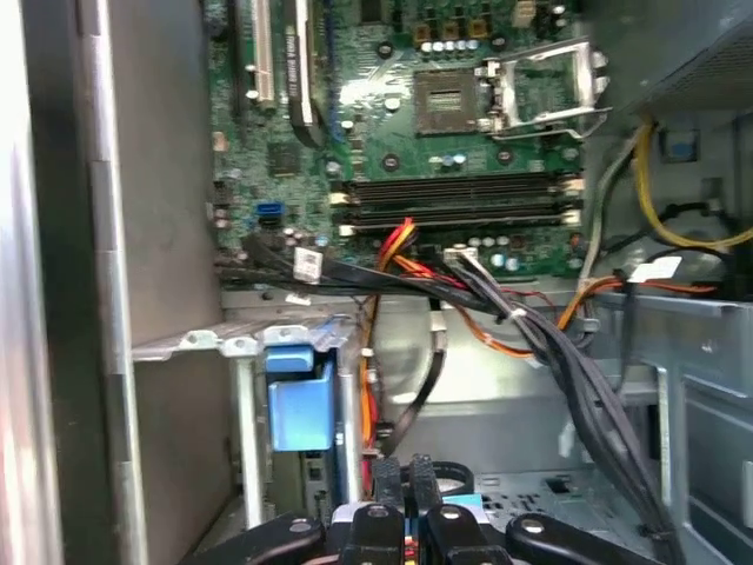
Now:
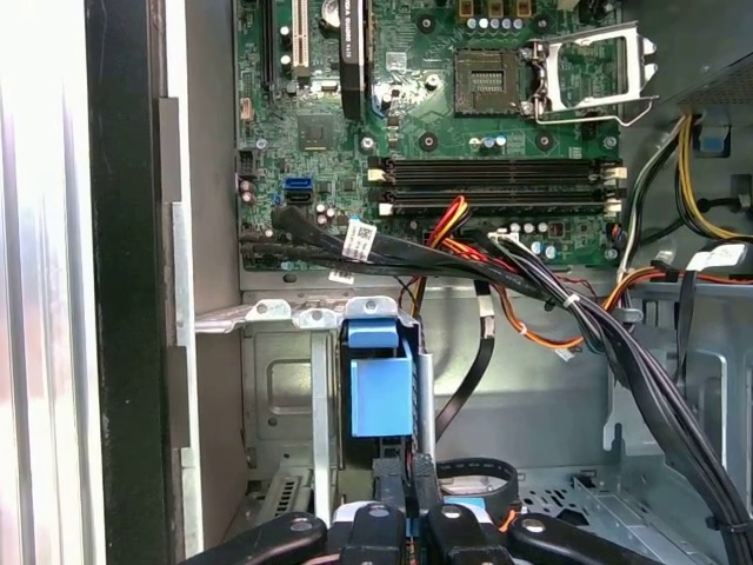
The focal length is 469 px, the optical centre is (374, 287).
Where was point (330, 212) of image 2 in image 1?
[298, 234]
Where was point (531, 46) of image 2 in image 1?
[486, 65]
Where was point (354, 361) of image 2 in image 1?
[275, 384]
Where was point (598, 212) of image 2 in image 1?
[558, 223]
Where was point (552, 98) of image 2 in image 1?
[509, 114]
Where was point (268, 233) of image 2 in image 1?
[242, 256]
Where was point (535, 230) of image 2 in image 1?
[495, 243]
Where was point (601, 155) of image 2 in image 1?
[559, 168]
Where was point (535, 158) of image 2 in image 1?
[495, 173]
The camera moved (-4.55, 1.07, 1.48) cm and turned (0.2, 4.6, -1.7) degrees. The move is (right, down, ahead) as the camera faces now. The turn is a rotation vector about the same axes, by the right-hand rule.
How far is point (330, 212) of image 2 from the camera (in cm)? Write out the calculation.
Same point in image 1: (298, 234)
Lens distortion: small
Without the rotation = (298, 234) rotated by (-0.2, -4.6, 1.7) degrees = (260, 232)
Shift in x = 260 - 330 = -70 px
Pixels from centre = 260 - 374 = -114 px
Depth = (focal length * move right - pixels from centre * move ahead) / shift = (469 * (-4.55) - (-114) * 1.48) / (-70) = (-2133.95 - (-168.72)) / (-70) = -1965.23 / (-70) = 28.1 cm
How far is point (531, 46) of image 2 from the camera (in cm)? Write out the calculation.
Same point in image 1: (486, 65)
Lens distortion: small
Without the rotation = (486, 65) rotated by (-0.2, -4.6, 1.7) degrees = (453, 73)
Shift in x = 453 - 531 = -78 px
Pixels from centre = 453 - 374 = 79 px
Depth = (focal length * move right - pixels from centre * move ahead) / shift = (469 * (-4.55) - 79 * 1.48) / (-78) = (-2133.95 - 116.92) / (-78) = -2250.87 / (-78) = 28.9 cm
